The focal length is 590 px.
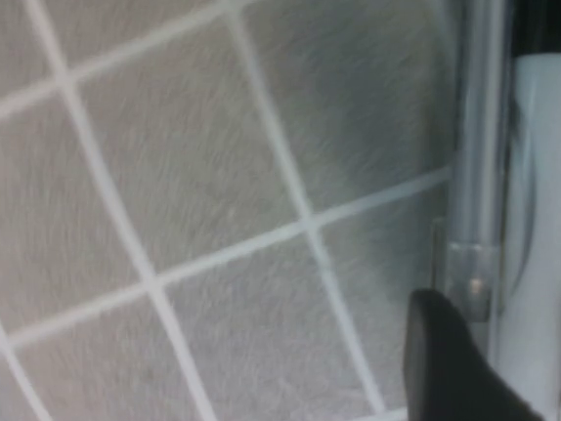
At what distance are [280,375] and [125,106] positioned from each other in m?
0.072

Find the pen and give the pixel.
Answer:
(548, 223)

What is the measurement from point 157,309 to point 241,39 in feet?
0.210

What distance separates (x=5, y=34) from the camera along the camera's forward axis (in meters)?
0.129

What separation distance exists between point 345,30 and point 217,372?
83mm

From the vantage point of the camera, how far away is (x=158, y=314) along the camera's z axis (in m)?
0.139

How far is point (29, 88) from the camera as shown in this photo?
13.0cm

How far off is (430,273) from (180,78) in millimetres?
70

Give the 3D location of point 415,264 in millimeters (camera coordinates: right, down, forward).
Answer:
(30, 12, 132)

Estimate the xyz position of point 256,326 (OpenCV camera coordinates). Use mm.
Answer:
(-6, 27, 138)

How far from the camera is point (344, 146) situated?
0.417 feet

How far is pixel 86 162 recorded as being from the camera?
0.132 m

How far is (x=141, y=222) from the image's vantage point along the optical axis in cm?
13.4

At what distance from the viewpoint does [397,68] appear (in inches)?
4.85

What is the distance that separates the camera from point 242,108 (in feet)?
0.417
